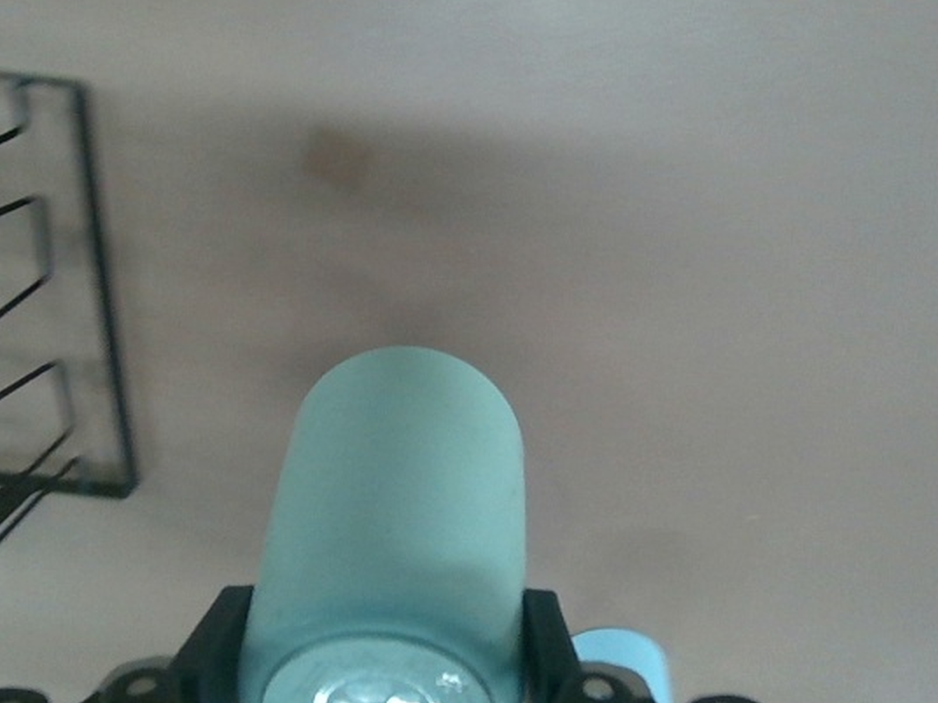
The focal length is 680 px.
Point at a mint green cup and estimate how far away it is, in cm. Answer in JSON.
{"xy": [382, 682], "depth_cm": 12.4}
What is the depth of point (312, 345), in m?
0.356
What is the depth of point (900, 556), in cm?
40.0
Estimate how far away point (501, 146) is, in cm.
30.8
